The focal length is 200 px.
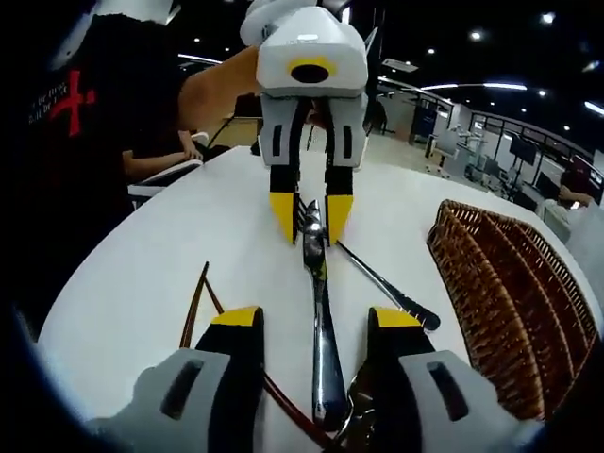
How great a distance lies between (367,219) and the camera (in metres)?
0.24

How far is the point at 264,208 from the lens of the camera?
0.783 feet

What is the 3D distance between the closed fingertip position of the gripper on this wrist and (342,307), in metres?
0.02

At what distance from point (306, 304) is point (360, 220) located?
0.14 m

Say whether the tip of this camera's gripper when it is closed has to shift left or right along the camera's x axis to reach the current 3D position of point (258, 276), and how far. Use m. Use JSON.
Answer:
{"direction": "left", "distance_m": 0.055}

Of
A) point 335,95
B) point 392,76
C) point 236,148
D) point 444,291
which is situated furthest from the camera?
point 392,76

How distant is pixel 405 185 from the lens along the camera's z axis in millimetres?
361

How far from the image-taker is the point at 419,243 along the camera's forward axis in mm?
210

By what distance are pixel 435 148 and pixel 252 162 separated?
4.21 meters

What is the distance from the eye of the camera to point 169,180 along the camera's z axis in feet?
1.61

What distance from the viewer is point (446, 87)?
3591 mm

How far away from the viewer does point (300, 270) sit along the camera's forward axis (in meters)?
0.16

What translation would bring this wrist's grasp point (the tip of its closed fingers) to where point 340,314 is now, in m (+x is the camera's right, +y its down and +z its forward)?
(0.009, 0.013, 0.004)

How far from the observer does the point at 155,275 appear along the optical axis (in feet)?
0.41

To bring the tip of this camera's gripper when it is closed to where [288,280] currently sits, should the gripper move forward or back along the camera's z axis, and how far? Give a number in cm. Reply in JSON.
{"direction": "forward", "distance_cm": 2.6}

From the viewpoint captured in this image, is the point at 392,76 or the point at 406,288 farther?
the point at 392,76

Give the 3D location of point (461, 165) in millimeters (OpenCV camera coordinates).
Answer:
(3299, -1195, 3399)

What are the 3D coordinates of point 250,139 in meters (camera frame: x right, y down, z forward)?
(-0.594, -0.770, 1.740)

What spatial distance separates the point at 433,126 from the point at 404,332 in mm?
6254

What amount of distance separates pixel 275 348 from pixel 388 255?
139 mm

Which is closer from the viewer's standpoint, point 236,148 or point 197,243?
point 197,243

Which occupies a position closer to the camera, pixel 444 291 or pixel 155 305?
pixel 155 305

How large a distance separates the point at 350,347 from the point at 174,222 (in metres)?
0.22

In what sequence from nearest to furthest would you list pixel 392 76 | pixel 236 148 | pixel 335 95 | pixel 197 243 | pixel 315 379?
1. pixel 315 379
2. pixel 335 95
3. pixel 197 243
4. pixel 236 148
5. pixel 392 76

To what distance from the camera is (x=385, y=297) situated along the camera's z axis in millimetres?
148

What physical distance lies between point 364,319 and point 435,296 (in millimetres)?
73

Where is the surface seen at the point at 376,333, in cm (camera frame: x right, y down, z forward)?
(3.2, 5.7, 8.5)
